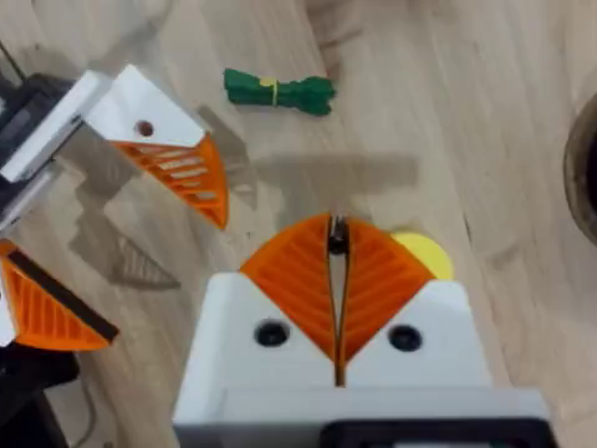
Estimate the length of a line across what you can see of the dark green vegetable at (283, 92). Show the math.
Physical size ≈ 9.5 cm
Endpoints: (224, 88), (332, 97)
Size in pixels = √((332 − 224)² + (97 − 88)²) = 108 px
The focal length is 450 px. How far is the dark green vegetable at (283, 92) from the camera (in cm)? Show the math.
Depth = focal length × physical size ÷ size in pixels = 450 × 9.5 ÷ 108 = 39.6 cm
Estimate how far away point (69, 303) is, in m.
0.272
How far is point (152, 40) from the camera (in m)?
0.411
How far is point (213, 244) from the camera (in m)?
0.438
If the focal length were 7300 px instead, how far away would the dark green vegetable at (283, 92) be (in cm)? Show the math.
Depth = focal length × physical size ÷ size in pixels = 7300 × 9.5 ÷ 108 = 642.1 cm
